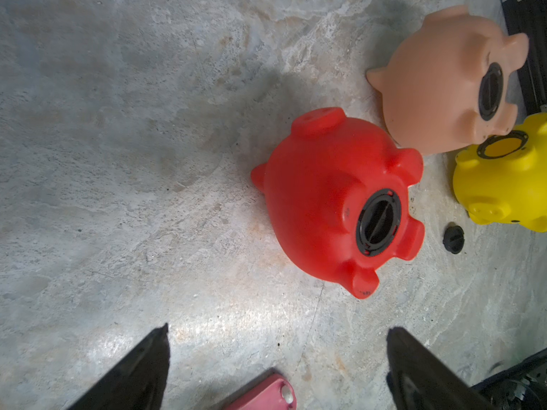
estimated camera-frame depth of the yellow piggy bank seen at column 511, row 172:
27.3 cm
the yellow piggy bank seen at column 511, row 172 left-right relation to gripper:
right
